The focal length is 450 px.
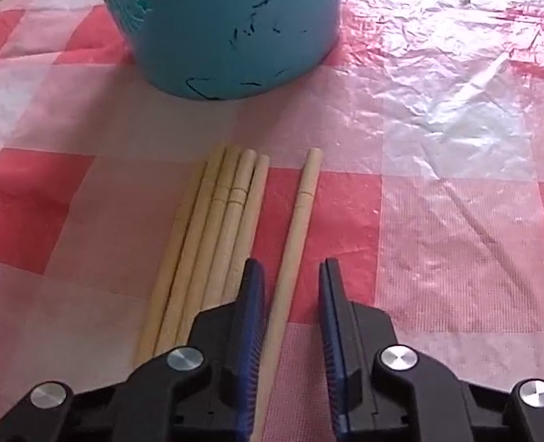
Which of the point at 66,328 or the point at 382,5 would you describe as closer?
the point at 66,328

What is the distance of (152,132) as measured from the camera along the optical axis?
17.5 cm

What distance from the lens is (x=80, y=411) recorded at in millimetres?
77

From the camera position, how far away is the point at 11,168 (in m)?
0.176

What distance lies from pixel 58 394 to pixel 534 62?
0.209 meters

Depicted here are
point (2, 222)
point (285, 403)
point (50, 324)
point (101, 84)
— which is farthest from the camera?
point (101, 84)

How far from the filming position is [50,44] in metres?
0.220

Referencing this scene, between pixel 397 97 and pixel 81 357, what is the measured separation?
0.150 meters

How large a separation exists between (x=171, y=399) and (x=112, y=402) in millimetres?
15

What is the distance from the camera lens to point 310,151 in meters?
0.159

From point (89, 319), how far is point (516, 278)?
0.449ft

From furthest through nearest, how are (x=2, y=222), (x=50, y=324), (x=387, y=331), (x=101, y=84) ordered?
1. (x=101, y=84)
2. (x=2, y=222)
3. (x=50, y=324)
4. (x=387, y=331)

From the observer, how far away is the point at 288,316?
0.130 metres

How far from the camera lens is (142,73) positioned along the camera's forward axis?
19.1 cm

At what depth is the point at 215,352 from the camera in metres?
0.089

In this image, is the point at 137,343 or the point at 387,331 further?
the point at 137,343

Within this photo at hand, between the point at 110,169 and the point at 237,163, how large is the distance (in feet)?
0.172

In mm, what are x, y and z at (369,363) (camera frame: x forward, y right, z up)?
(82, 18, -28)

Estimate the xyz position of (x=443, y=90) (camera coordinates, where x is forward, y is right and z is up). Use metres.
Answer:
(0.164, 0.069, 0.051)

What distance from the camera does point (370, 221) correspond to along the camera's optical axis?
0.142 m

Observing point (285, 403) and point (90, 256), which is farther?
point (90, 256)

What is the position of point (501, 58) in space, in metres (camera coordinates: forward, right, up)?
(0.169, 0.102, 0.070)
